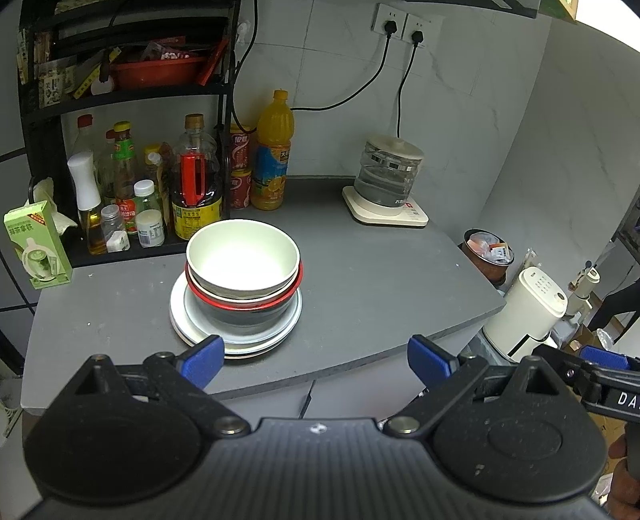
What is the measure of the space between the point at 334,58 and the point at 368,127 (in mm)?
224

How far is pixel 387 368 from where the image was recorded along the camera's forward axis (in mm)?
549

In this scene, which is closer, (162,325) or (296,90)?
(162,325)

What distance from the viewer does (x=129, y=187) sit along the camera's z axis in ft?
1.530

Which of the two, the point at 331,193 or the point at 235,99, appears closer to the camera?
the point at 235,99

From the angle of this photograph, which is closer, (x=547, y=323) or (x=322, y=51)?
(x=322, y=51)

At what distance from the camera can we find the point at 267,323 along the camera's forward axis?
40.1 cm

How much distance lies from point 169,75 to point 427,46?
25.77 inches

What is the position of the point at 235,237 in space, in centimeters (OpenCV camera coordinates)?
(-12.1, -4.4, 43.7)

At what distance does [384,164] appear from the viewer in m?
0.652

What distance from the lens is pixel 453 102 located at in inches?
30.13

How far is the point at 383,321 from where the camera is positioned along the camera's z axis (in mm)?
514

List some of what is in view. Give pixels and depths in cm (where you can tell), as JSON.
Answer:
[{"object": "grey counter", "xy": [360, 280], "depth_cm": 58.3}, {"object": "red-rimmed black bowl", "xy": [248, 310], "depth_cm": 35.0}, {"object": "orange drink bottle", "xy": [274, 160], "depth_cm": 61.7}, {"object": "green carton", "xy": [36, 248]}, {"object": "white bowl", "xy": [243, 256], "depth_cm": 43.9}]

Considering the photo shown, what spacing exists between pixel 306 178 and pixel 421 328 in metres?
0.486

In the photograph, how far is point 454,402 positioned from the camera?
0.225ft

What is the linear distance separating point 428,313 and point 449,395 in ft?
1.671

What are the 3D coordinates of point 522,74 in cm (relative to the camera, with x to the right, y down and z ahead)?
(77.9, -72.8, 74.7)

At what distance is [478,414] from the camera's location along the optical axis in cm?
5.8
